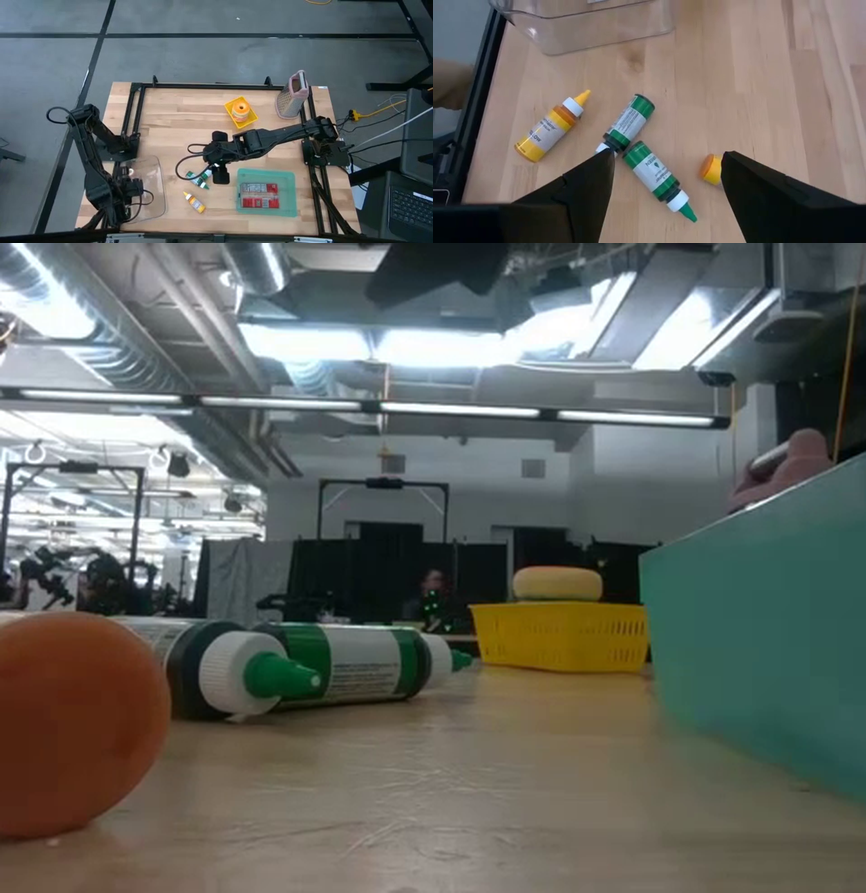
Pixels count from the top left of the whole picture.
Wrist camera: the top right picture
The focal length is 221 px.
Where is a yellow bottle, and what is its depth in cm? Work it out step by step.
Position in the image: (552, 128)
Edge pixels: (524, 155), (589, 91)
Size in pixels = √((589 - 524)² + (155 - 91)²) = 91 px
True size ≈ 11.8 cm
Distance = focal length × true size / size in pixels = 221 × 11.8 / 91 = 28.7 cm
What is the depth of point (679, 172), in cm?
30.2
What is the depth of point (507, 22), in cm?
36.4
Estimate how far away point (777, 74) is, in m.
0.34
